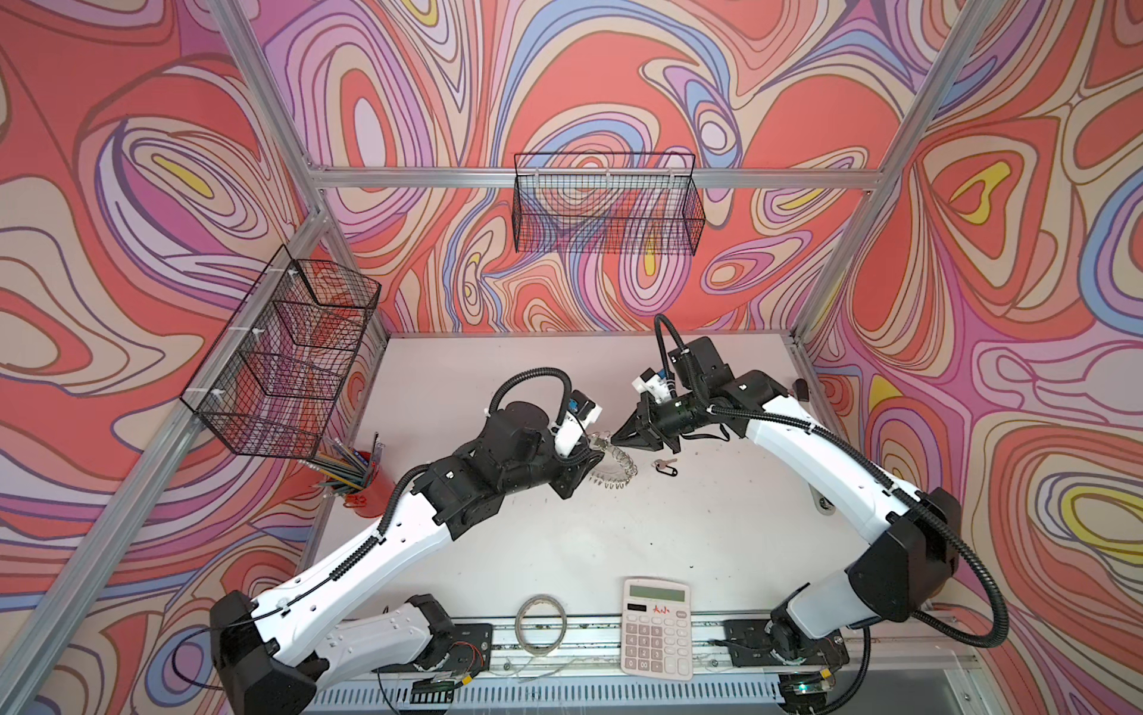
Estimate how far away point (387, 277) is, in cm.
112.3
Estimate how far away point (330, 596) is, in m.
0.412
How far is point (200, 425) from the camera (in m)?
0.618
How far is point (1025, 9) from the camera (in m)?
0.662
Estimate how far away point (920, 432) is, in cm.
84.4
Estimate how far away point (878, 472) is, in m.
0.472
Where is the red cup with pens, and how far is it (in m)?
(344, 468), 0.852 m
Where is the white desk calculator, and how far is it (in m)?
(656, 639), 0.740 m
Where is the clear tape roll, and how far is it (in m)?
(528, 649), 0.728 m
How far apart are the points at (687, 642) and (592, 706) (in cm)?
18.5
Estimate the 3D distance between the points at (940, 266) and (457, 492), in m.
0.922
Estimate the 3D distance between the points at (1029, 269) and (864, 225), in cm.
41.8
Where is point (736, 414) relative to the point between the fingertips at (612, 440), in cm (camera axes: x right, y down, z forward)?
14.4, -6.0, -18.3
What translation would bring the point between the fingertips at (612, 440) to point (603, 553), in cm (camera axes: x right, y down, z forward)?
-0.9, 23.6, 10.1
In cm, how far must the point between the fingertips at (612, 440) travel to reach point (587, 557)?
26.9
